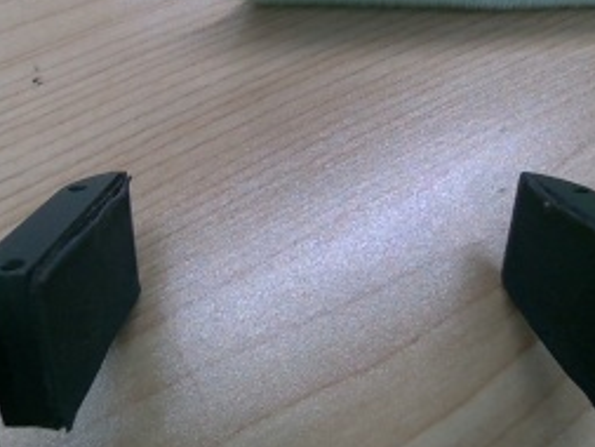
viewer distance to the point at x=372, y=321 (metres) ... 0.100
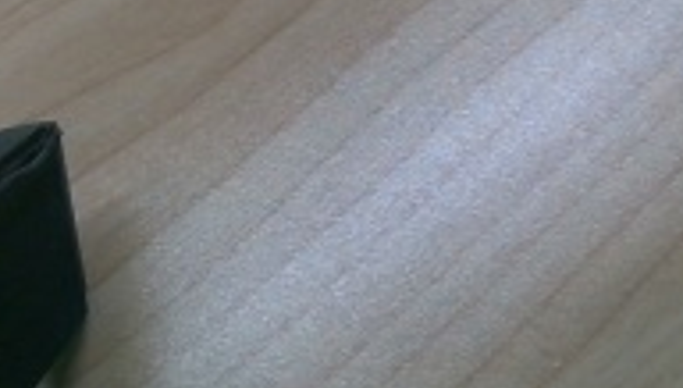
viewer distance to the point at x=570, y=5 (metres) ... 0.108
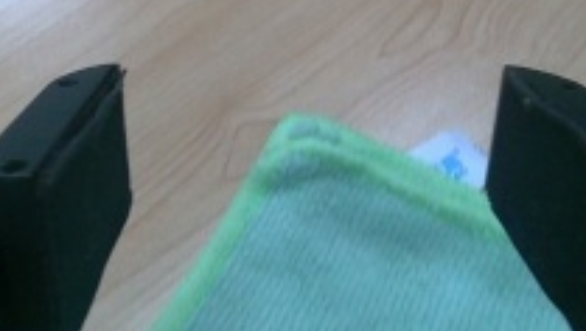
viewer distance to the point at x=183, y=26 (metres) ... 0.208
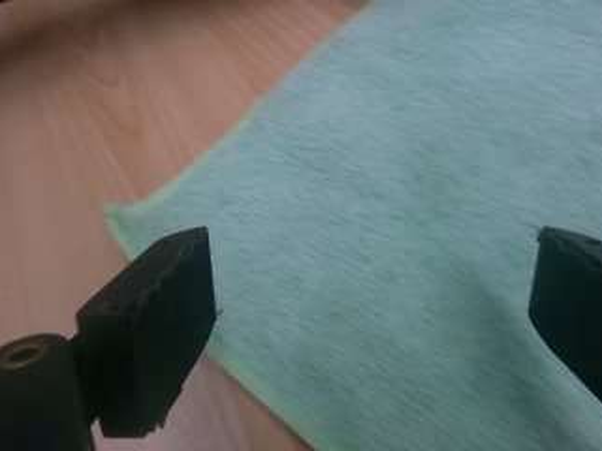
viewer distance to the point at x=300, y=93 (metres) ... 0.179
